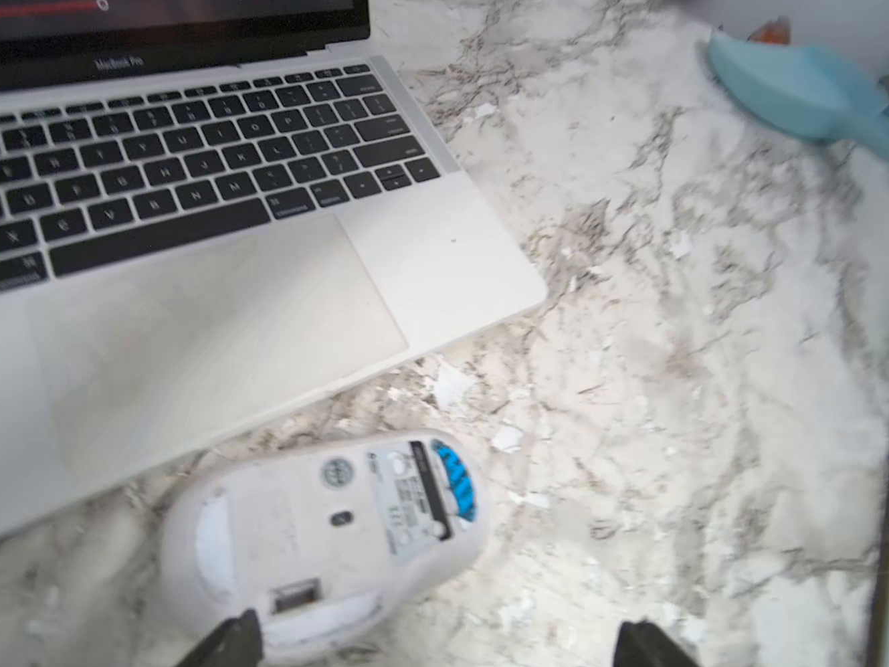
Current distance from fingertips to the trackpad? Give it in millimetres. 158 mm
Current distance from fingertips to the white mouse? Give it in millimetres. 61 mm
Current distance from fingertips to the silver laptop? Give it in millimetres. 224 mm
